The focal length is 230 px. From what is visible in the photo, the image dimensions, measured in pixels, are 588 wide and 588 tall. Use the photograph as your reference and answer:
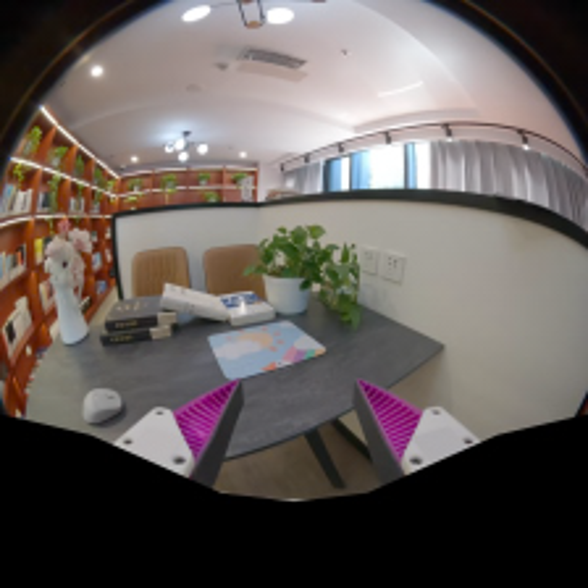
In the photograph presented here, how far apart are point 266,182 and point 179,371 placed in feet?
15.948

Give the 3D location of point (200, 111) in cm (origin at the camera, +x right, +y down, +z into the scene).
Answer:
(-102.1, -197.7, 171.9)

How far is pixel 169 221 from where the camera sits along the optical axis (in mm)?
1381

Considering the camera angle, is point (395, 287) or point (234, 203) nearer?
point (395, 287)

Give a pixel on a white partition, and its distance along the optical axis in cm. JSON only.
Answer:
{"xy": [486, 303], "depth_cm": 43.0}

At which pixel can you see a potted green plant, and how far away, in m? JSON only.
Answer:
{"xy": [308, 263], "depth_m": 0.670}

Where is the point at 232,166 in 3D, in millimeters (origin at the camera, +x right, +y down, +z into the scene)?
(-1318, -2677, 4205)

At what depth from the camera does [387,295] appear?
75.5cm

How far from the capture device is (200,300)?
2.212 feet

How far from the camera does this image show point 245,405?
1.218ft

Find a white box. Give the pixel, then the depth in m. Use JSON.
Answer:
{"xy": [190, 311], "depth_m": 0.616}

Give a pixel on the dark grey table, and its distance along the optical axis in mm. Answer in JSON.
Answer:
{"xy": [316, 381], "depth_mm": 445}

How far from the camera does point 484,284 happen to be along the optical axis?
0.434m

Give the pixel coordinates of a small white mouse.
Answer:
(103, 405)

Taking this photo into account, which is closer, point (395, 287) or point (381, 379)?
point (381, 379)

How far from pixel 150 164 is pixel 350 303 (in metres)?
4.836

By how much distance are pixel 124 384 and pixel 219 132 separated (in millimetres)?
3288

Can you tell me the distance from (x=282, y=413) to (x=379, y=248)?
0.627m

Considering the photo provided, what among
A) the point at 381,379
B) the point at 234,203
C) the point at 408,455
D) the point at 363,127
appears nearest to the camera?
the point at 408,455

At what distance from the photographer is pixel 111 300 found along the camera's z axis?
298.5cm

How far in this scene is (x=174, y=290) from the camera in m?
0.655

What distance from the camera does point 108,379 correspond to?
0.356m
